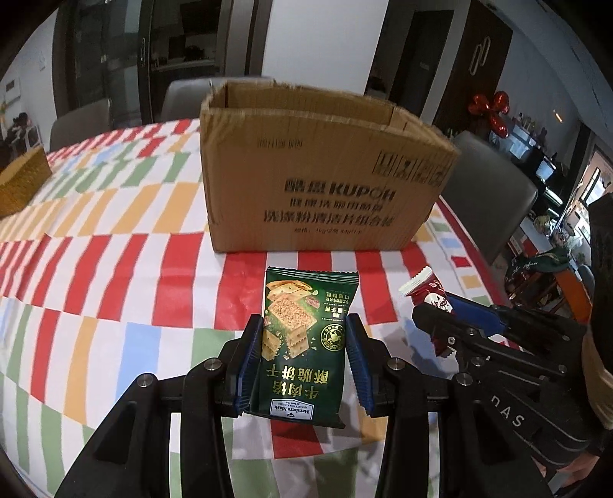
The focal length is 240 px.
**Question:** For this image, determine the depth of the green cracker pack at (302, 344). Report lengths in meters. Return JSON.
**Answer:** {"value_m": 0.108}

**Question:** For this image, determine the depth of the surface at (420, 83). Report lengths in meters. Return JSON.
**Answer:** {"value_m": 1.945}

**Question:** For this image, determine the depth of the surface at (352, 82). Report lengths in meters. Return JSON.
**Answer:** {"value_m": 1.031}

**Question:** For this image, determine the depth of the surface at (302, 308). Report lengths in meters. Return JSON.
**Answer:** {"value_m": 0.117}

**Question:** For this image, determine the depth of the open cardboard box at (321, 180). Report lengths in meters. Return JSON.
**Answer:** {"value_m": 0.182}

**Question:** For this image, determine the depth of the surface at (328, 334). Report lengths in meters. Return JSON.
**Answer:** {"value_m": 0.112}

